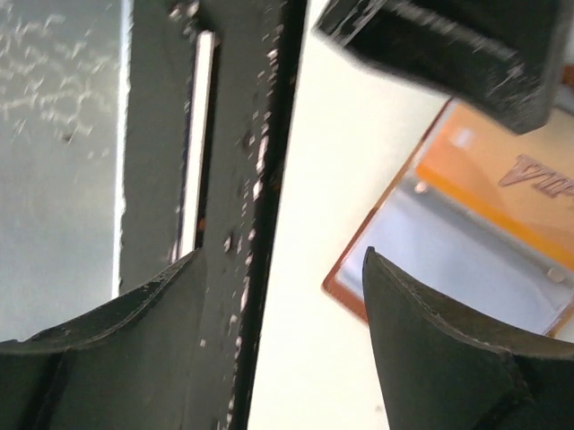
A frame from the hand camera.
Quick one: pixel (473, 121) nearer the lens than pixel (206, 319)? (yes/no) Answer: yes
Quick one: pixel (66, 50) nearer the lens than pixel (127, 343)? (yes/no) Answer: no
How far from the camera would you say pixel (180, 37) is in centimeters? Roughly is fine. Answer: Pixel (180, 37) sits about 25 cm away.
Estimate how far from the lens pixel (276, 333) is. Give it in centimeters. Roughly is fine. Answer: It's 26 cm away.
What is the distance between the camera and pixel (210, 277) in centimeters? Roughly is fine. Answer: It's 28 cm away.
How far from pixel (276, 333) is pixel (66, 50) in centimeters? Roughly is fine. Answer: approx 27 cm
